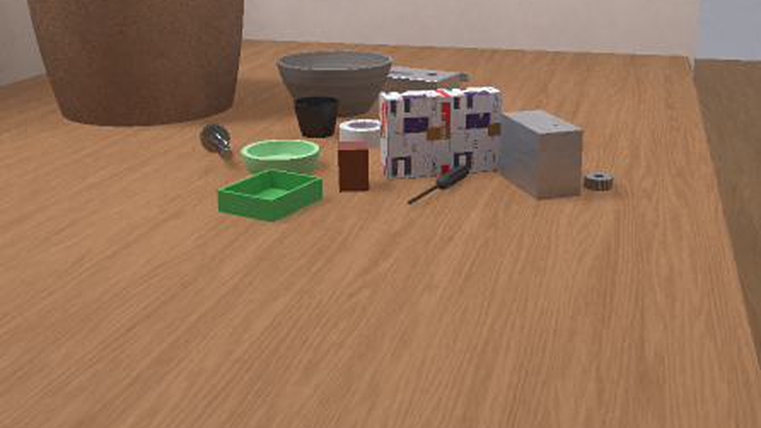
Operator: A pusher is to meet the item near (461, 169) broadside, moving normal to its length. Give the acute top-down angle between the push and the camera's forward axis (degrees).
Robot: 60 deg
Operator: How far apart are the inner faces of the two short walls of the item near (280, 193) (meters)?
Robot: 0.064 m
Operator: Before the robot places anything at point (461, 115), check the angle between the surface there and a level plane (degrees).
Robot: 90 deg
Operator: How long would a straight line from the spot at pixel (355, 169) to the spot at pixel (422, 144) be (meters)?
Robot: 0.071 m
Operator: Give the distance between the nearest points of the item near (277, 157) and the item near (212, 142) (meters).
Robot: 0.008 m
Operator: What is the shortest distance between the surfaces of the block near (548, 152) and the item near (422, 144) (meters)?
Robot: 0.011 m
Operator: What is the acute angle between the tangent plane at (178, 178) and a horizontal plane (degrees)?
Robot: 0 deg
